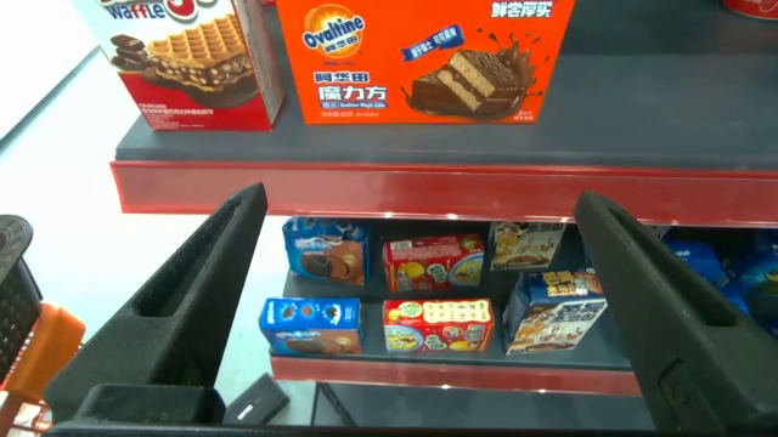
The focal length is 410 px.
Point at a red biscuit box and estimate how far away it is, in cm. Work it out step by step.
Location: (430, 262)
Edges: (385, 266), (482, 260)
Size in the image = √((482 - 385)² + (266 - 260)²) = 97 px
Actual size ≈ 14.1 cm
Depth = focal length · actual size / size in the image = 410 · 14.1 / 97 = 59.6 cm
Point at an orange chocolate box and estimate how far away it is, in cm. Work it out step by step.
Location: (404, 61)
Edges: (291, 61), (554, 61)
Size in the image = 554 - 291 = 263 px
Actual size ≈ 16.6 cm
Depth = focal length · actual size / size in the image = 410 · 16.6 / 263 = 25.9 cm
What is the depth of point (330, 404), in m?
0.879
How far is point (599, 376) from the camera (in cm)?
56.5
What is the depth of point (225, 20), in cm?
23.2
